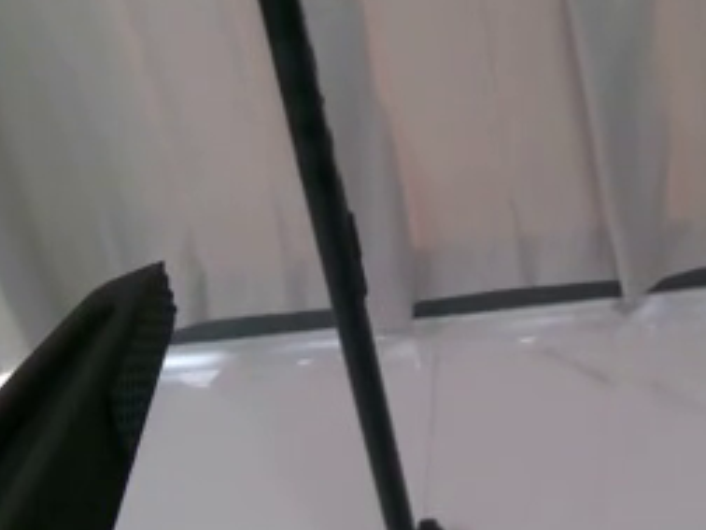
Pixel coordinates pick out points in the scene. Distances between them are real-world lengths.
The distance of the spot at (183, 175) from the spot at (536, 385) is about sixty-two centimetres.
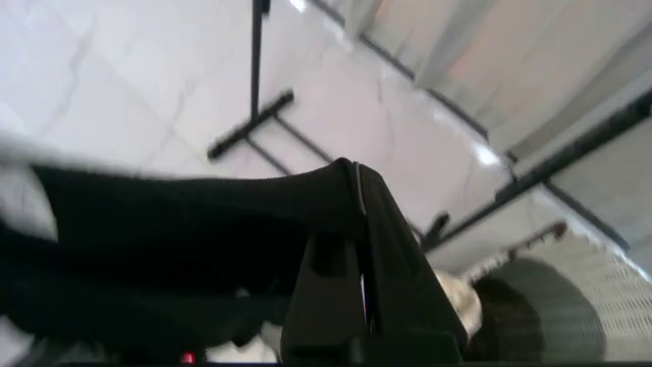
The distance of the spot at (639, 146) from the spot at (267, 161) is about one hundred twenty centimetres.
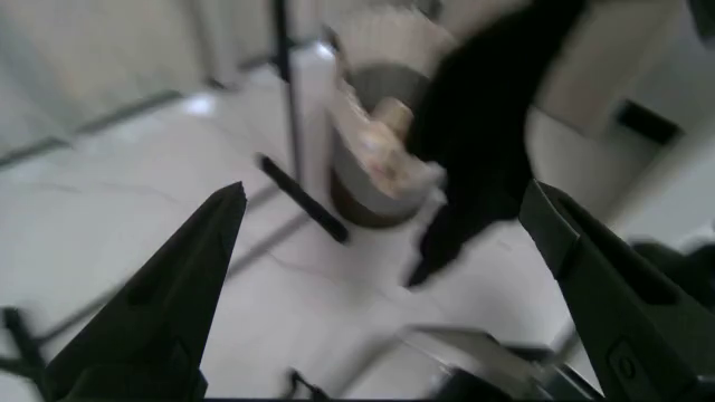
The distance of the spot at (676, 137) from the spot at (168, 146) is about one hundred eighty-five centimetres.
